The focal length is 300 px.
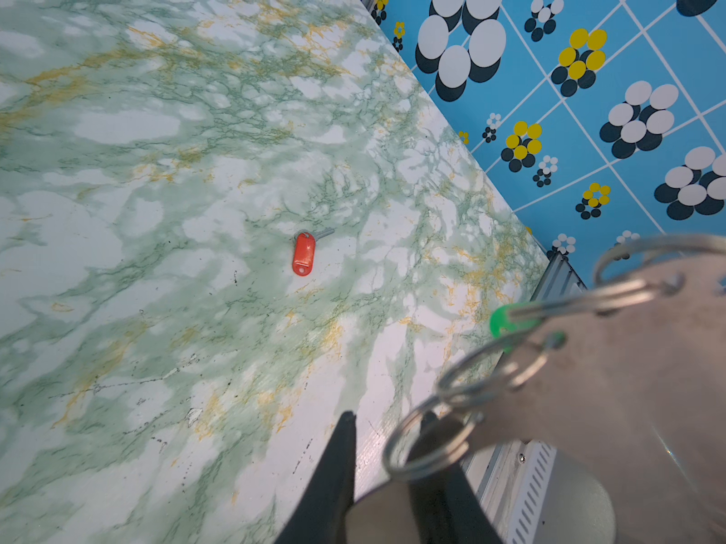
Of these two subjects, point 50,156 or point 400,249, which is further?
point 400,249

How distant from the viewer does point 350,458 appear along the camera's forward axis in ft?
0.253

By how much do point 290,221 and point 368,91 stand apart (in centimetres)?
32.0

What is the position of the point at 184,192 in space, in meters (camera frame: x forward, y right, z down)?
(0.314, -0.176, -0.075)

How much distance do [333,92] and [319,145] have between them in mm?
123

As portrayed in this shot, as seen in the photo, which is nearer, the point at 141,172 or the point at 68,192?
the point at 68,192

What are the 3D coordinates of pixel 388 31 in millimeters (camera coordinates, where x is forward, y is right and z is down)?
(708, 64, -550)

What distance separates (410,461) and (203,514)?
0.232m

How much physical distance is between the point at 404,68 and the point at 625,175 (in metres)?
0.483

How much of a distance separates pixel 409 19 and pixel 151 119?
0.617 m

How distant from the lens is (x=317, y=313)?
1.092ft

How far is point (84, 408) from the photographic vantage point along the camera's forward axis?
22.9 cm

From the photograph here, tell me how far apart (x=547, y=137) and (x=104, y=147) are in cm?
69.8

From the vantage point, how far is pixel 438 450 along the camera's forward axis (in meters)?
0.076

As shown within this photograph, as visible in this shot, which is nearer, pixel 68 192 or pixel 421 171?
pixel 68 192

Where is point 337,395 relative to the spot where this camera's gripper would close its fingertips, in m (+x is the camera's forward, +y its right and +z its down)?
(0.214, -0.029, 0.068)

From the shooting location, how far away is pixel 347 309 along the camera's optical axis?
0.352 meters

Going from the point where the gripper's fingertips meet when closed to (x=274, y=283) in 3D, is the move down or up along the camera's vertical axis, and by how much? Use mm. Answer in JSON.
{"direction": "up", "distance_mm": 35}

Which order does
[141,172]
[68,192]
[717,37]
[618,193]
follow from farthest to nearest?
1. [618,193]
2. [717,37]
3. [141,172]
4. [68,192]

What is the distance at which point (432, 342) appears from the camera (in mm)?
393

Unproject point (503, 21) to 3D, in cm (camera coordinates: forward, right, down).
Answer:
(54.8, 27.6, -46.0)

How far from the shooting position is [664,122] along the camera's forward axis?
1.511ft

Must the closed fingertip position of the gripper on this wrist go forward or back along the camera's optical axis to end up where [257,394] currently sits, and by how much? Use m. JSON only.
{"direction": "forward", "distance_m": 0.182}

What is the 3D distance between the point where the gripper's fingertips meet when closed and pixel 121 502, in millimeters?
226

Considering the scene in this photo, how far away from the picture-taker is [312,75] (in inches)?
18.70

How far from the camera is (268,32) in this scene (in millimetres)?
463

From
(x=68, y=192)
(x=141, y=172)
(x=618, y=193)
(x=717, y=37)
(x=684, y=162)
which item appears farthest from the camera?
(x=618, y=193)
